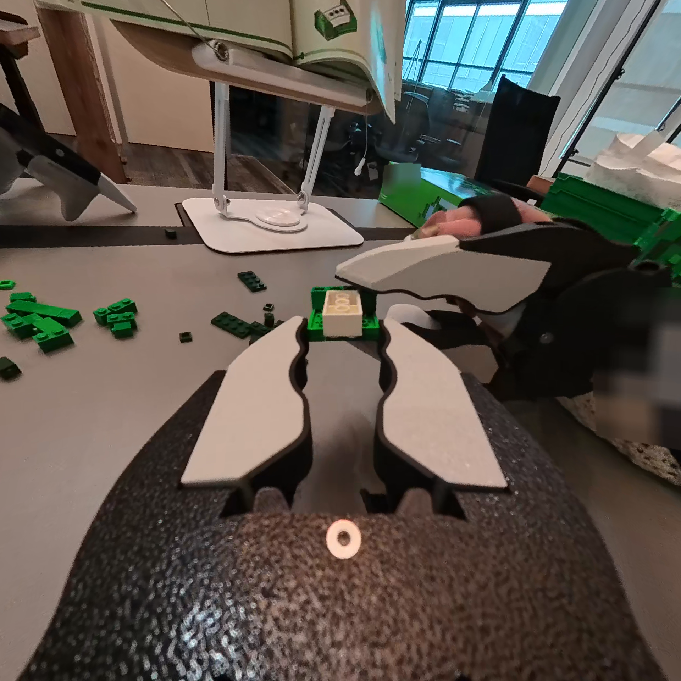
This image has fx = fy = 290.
How much depth separates the small bright-green lego assembly at pixel 317,326 from point 30,267? (Unit: cm) A rough figure will do. Format: JSON
=> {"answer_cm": 11}
How much depth separates the open instruction booklet at pixel 331,37 from the white folding book stand at pixel 272,225? (Unit: cm) A rough figure will do. Format: JSON
=> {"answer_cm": 13}
How much depth separates the grey counter at pixel 110,405 from the green lego box at pixel 435,195? (Unit: cm) A rough figure will do. Format: JSON
=> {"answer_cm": 32}
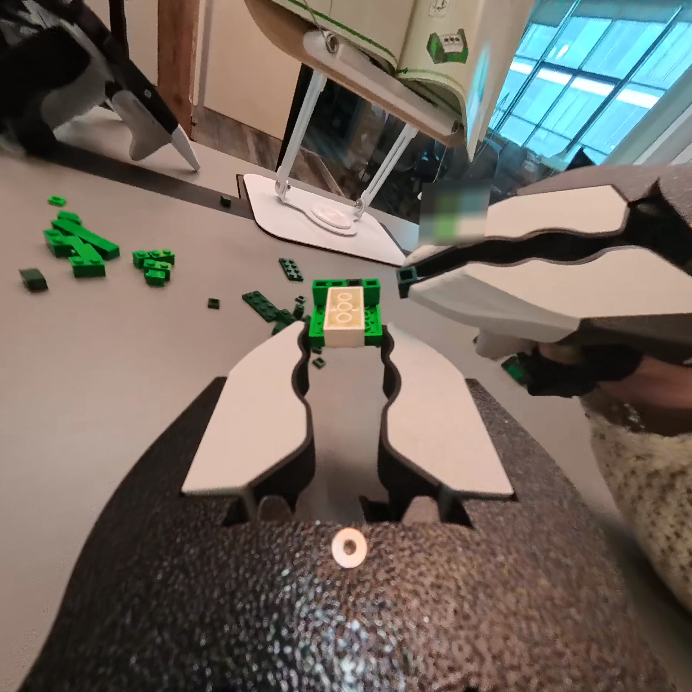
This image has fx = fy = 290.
How much depth separates point 690,267 from the open instruction book at pixel 419,48? (Unit: cm) A rough figure will do. Format: JSON
=> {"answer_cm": 17}
How much depth separates point 665,684 from the cream brick at pixel 344,315? (Unit: cm) A rough figure will do. Format: JSON
=> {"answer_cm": 8}
